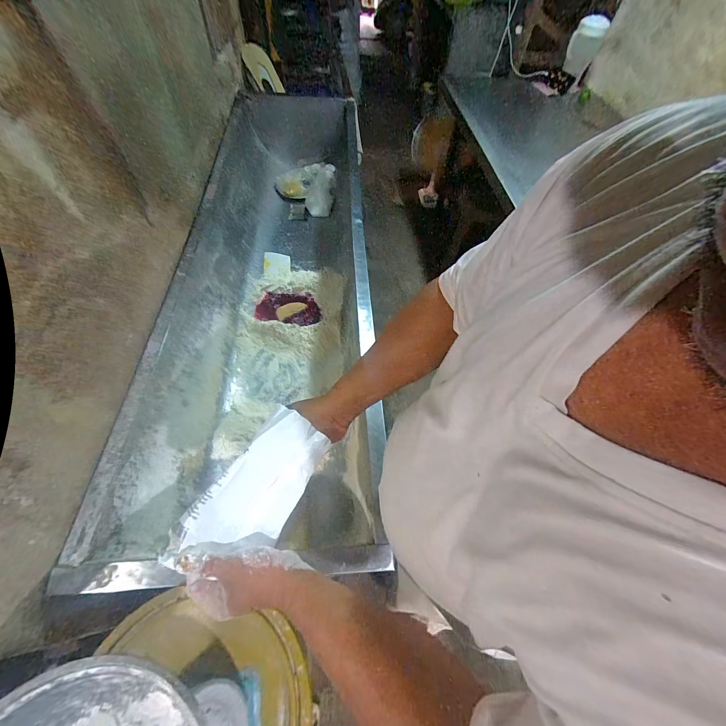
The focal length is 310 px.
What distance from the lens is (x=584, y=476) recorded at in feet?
0.51

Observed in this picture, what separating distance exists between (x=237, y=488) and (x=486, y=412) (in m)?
0.30

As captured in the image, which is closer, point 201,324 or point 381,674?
point 381,674

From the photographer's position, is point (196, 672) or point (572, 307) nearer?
point (572, 307)

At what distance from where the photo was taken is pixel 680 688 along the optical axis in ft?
0.36

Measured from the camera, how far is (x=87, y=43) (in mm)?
551

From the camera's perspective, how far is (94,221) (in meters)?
0.58

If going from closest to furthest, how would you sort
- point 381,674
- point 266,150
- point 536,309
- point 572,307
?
1. point 572,307
2. point 536,309
3. point 381,674
4. point 266,150

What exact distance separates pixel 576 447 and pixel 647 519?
0.04m

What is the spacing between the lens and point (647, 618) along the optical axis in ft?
0.39

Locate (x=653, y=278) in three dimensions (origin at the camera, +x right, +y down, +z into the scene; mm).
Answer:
(145, -42, 153)

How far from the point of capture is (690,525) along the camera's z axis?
0.387 feet

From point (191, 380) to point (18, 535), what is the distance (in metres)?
0.42

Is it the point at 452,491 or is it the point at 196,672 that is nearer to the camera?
the point at 452,491

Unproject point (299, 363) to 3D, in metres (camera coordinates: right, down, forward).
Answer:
(-0.211, 0.002, 1.018)

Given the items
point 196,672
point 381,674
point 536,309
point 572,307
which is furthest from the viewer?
point 196,672

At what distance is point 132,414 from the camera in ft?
2.01

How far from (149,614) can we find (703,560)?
867 millimetres

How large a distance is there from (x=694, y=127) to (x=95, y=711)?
796mm

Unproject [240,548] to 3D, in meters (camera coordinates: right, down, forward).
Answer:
(-0.143, 0.217, 0.358)

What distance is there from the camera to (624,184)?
18.2cm

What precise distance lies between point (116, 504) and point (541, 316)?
28.48 inches

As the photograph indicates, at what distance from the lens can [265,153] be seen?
4.426 feet
